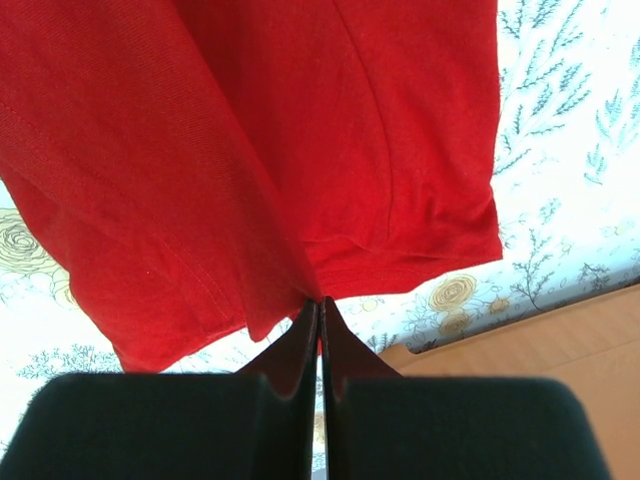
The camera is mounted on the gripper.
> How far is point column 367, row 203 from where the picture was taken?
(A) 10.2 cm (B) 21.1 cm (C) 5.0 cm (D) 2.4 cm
(B)
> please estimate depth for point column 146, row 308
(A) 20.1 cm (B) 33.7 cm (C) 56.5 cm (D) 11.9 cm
(A)
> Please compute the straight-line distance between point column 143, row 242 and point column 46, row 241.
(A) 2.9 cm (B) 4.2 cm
(B)
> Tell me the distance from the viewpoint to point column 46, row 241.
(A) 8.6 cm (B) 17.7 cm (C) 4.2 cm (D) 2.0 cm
(B)
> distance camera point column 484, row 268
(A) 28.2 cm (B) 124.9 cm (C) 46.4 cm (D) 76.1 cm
(A)
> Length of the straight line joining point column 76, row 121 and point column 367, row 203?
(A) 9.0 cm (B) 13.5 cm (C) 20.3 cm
(B)
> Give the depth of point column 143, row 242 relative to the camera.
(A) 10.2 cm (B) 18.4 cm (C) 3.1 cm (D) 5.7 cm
(B)
